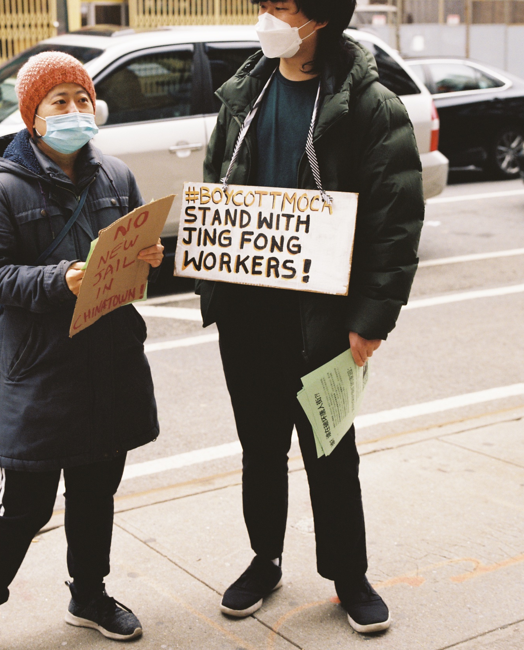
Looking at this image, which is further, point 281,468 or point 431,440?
point 431,440

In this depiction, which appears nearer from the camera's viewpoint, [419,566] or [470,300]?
[419,566]

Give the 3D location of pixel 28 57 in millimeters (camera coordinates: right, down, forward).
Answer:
(-1686, -1933, 7514)

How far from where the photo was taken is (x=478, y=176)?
14.3m

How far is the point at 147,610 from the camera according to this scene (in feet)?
11.2

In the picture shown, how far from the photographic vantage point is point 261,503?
339 centimetres

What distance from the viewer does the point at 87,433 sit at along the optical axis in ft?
9.59

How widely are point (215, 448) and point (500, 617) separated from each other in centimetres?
184

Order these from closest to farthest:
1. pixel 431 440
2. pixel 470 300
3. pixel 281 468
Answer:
pixel 281 468, pixel 431 440, pixel 470 300

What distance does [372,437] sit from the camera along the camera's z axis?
506 cm

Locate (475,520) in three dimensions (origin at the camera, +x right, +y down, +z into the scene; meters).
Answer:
(0.78, 0.71, 4.04)

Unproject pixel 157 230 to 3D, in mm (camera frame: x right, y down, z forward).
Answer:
(-290, -261, 2935)

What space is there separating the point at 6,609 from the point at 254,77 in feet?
5.98

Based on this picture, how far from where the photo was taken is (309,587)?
3.56 m

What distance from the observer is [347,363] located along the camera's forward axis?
3095 millimetres

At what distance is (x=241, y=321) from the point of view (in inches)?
125

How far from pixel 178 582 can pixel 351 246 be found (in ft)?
4.35

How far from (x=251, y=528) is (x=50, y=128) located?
1.42 metres

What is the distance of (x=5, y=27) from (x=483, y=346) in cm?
1648

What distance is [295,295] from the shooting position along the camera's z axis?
3096 millimetres

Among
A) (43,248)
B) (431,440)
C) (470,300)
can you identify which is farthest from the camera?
(470,300)

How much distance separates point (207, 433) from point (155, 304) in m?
2.68
